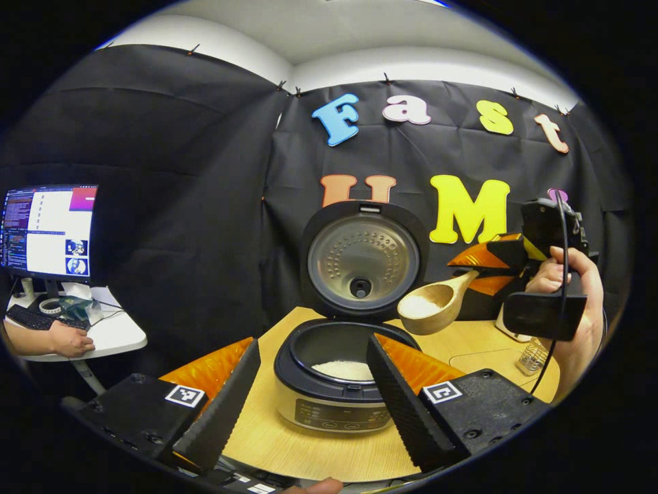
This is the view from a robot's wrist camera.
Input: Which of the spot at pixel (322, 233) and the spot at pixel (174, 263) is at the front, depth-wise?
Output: The spot at pixel (322, 233).
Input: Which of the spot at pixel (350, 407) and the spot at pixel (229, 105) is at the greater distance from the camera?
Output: The spot at pixel (229, 105).
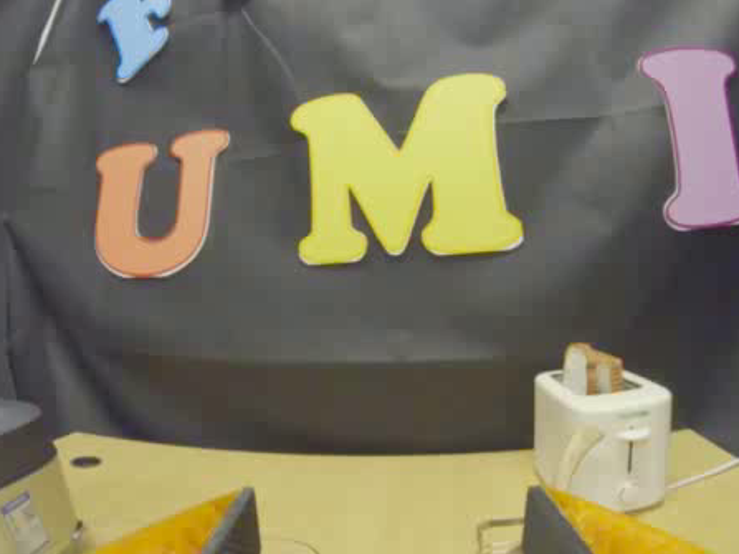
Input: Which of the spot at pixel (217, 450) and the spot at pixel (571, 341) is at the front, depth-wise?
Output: The spot at pixel (571, 341).
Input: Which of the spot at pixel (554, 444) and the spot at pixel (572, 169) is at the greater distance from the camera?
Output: The spot at pixel (572, 169).
